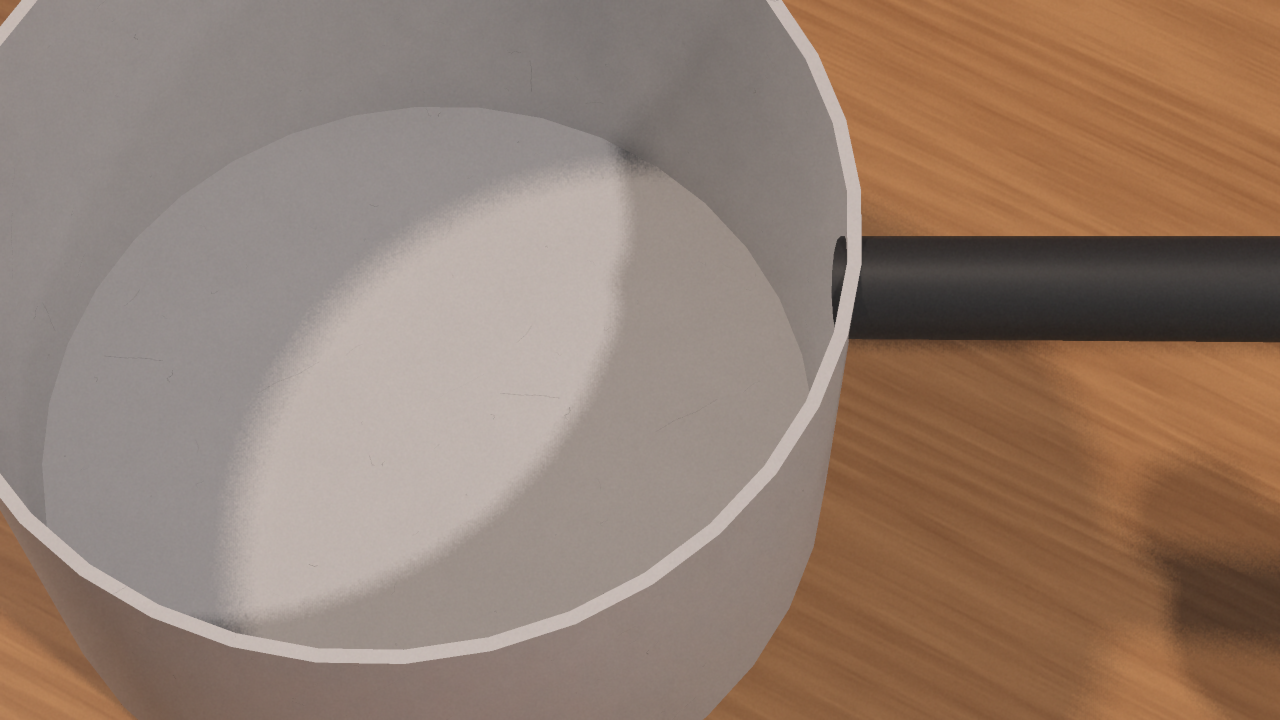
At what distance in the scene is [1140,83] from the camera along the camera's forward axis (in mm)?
805

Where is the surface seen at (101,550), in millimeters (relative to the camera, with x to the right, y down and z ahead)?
(-129, 46, 747)

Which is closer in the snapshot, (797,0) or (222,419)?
(222,419)

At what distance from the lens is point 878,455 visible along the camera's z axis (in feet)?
2.49

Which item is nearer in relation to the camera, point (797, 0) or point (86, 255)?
point (86, 255)

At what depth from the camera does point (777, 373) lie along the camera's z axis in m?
0.77

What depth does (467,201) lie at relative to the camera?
2.583 feet

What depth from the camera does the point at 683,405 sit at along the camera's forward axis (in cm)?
76.1

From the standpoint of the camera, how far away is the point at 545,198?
2.583 feet

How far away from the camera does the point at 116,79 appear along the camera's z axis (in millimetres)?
731

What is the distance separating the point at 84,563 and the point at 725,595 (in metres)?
0.14

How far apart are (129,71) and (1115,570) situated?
262 millimetres

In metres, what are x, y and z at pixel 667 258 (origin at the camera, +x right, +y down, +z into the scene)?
(0.007, -0.025, 0.779)

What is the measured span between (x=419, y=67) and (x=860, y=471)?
0.15 meters

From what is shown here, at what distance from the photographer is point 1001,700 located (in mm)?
731

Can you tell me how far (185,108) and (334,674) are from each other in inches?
7.62

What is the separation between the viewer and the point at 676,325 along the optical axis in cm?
77.1

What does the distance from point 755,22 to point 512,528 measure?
140 mm

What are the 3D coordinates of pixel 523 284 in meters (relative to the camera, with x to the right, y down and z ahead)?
(-0.029, -0.019, 0.777)

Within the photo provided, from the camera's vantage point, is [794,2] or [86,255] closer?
[86,255]

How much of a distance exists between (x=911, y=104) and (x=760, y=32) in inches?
4.60
